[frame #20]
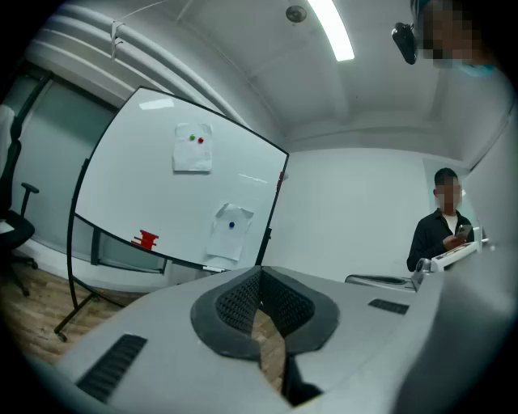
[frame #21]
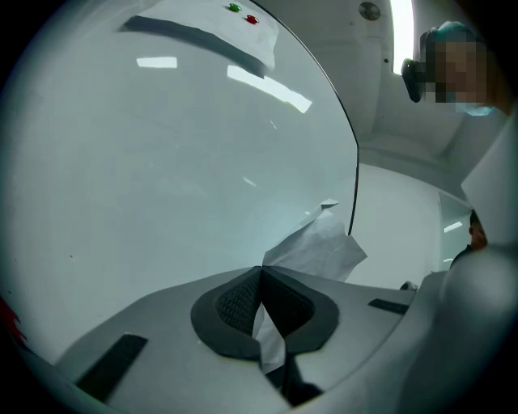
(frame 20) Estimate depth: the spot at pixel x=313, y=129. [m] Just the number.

2.02

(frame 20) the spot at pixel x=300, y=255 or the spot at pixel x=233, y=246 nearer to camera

spot at pixel x=233, y=246

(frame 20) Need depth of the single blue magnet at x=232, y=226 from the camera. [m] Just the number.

0.68

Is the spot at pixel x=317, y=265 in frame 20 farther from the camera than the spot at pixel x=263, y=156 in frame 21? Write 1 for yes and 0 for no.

1

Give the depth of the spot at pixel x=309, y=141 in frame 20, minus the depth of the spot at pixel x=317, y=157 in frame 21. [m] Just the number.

1.80

